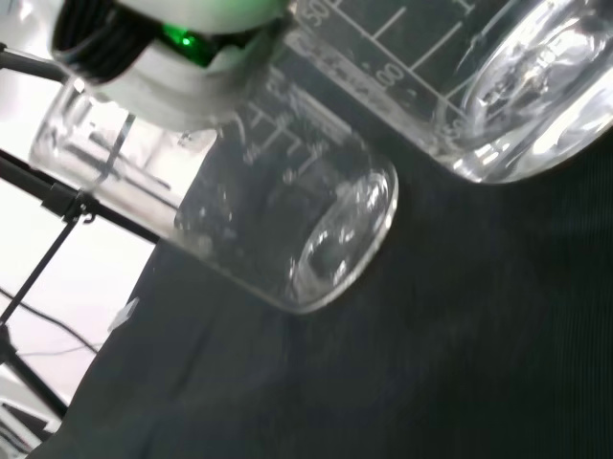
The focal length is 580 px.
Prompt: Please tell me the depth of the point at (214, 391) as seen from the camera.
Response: Around 22.3 cm.

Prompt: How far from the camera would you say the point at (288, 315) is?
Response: Around 20.7 cm.

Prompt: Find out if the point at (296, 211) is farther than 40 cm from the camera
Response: No.

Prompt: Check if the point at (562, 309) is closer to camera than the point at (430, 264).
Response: Yes.

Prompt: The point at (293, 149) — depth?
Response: Around 18.4 cm.

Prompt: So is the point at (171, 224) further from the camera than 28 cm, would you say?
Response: No.

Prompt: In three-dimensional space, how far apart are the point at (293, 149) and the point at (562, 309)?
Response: Around 10.0 cm.

